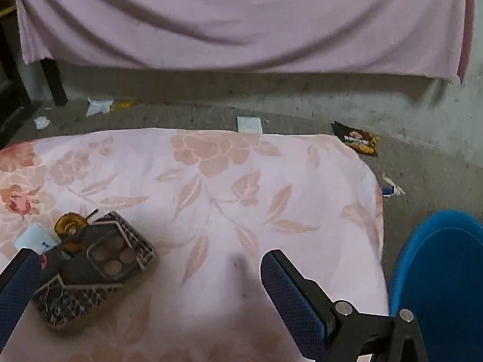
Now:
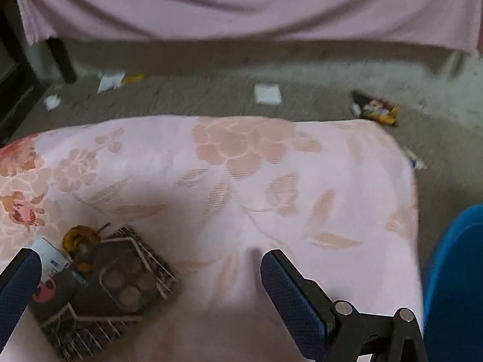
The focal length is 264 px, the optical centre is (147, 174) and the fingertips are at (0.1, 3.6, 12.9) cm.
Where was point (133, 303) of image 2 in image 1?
[115, 273]
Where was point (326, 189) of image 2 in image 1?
[284, 185]
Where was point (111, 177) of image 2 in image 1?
[101, 174]
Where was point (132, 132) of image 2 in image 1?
[121, 140]
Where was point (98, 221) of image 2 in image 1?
[87, 209]
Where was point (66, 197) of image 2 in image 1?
[60, 189]
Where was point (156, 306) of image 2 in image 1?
[135, 276]
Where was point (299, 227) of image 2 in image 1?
[261, 215]
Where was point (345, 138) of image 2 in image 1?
[305, 147]
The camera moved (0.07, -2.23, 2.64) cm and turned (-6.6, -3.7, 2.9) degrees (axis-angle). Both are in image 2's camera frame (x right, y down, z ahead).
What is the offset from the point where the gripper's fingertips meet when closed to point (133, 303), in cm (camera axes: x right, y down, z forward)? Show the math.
In image 1: (115, 273)
Lens distortion: too large to triangulate
Depth ~ 11.2 cm
Right of the camera ~ -0.6 cm
Down from the camera ~ 6.0 cm
Offset = (right, down, depth) - fingertips = (-0.6, 6.0, 11.2) - (0.1, 3.6, 12.9) = (-0.7, 2.4, -1.7) cm
Is that point where the fingertips would close? no
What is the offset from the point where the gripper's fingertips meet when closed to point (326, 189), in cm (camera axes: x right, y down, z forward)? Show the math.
In image 1: (284, 185)
Lens distortion: noticeable, but triangulation still works here
Without the rotation = (284, 185) rotated by (6.6, 3.7, -2.9) degrees = (307, 147)
Shift in y = 147 - 189 = -42 px
Pixels from centre = 147 - 174 = -27 px
Depth = (focal length * move down - pixels from centre * move ahead) / shift = (264 * (-2.23) - (-27) * 2.64) / (-42) = (-588.72 - (-71.28)) / (-42) = -517.44 / (-42) = 12.3 cm
Right of the camera ~ 10.1 cm
Down from the camera ~ 0.8 cm
Offset = (right, down, depth) - fingertips = (10.1, 0.8, 12.3) - (0.1, 3.6, 12.9) = (10.0, -2.8, -0.6) cm
Is that point where the fingertips would close? no
